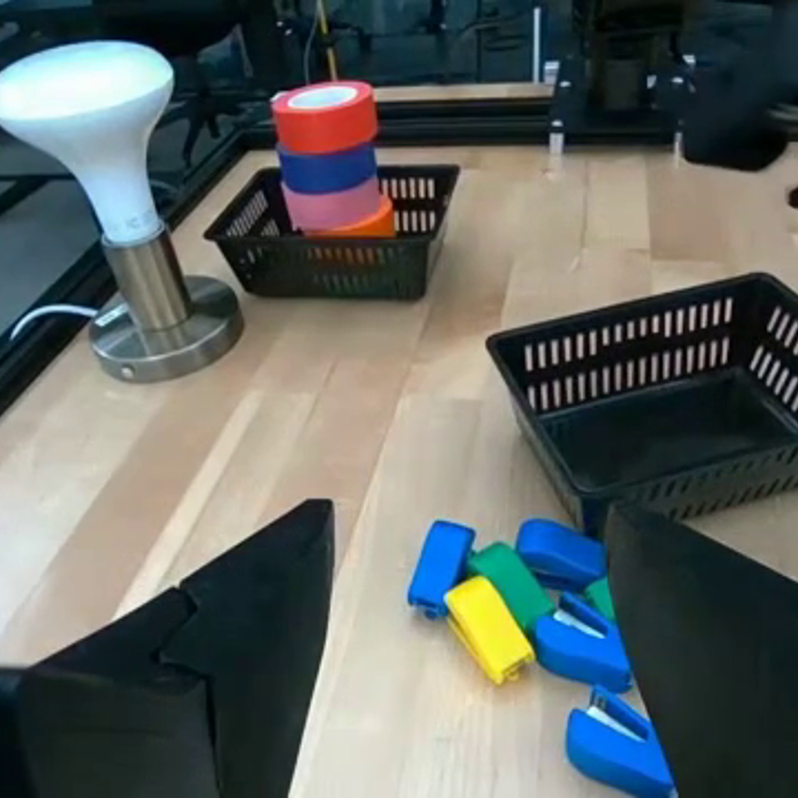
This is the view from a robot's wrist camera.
If someone said the camera shows the tape on the gripper's right, would you agree or disagree?
Answer: disagree
Suppose the empty black basket at (694, 411) gets bumped leftward in the photo. Does that move it toward the centre?
Answer: yes
In a horizontally flipped, selfie-style version of this photo, is the empty black basket at (694, 411) on the right or left?
Answer: left
Which direction, right or left, do you sweep the tape to get it closer to the gripper, as the camera sees it?
Answer: right
